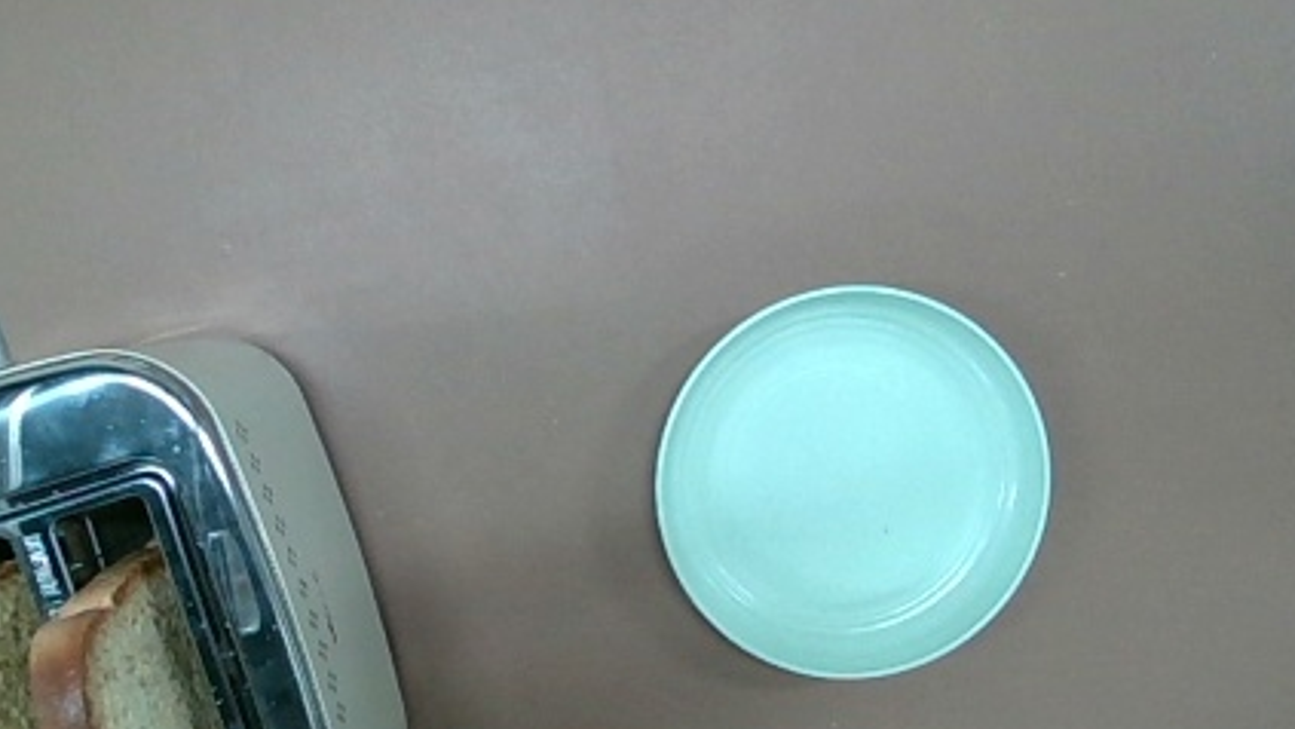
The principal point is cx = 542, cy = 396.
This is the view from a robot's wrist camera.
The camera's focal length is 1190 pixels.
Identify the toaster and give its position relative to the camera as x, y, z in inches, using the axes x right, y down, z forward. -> [-6.9, 1.0, 16.8]
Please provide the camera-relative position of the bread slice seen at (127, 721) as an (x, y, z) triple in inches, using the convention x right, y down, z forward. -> [-5.6, 4.4, 16.1]
